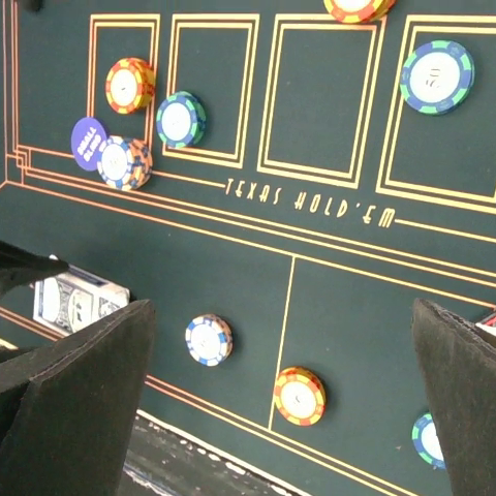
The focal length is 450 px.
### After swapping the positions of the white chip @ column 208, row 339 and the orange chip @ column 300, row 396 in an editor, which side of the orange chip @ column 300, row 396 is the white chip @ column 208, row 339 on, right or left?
Right.

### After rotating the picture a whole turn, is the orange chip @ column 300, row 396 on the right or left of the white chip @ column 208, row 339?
Right.

